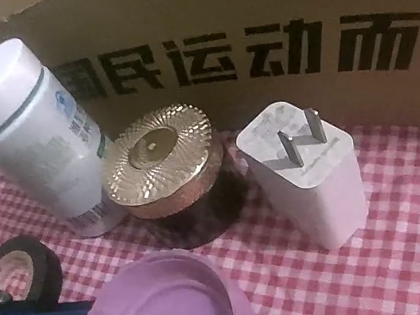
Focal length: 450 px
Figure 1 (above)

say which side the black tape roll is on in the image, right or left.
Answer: left
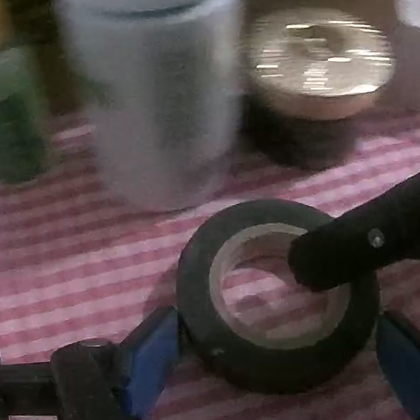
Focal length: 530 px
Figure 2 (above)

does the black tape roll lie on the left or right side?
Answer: right
